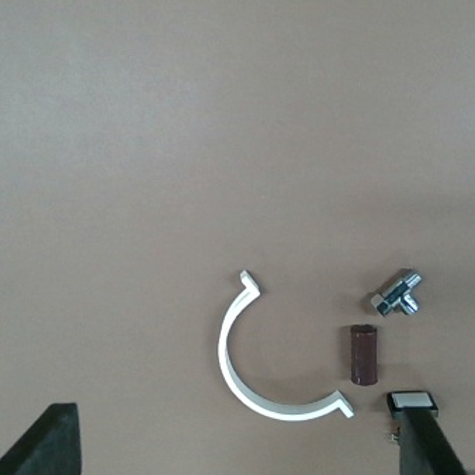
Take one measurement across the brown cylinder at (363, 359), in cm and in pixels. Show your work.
True span ≈ 6.6 cm
Opposite edges: (363, 325), (364, 385)
Apparent span = √((364 − 363)² + (385 − 325)²) = 60 px
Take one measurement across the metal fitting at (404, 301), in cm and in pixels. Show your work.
True span ≈ 3.9 cm
Opposite edges: (391, 284), (412, 312)
Apparent span = √((412 − 391)² + (312 − 284)²) = 35 px
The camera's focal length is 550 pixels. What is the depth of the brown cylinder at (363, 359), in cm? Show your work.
Distance = focal length × true span / apparent span = 550 × 6.6 / 60 = 60.5 cm
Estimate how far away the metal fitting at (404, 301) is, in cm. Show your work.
Distance = focal length × true span / apparent span = 550 × 3.9 / 35 = 61.3 cm
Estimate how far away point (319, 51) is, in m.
0.56
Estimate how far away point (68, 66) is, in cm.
56.1
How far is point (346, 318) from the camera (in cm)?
60.7
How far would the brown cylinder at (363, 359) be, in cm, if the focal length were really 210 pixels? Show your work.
Distance = focal length × true span / apparent span = 210 × 6.6 / 60 = 23.1 cm
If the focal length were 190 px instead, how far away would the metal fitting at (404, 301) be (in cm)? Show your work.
Distance = focal length × true span / apparent span = 190 × 3.9 / 35 = 21.2 cm
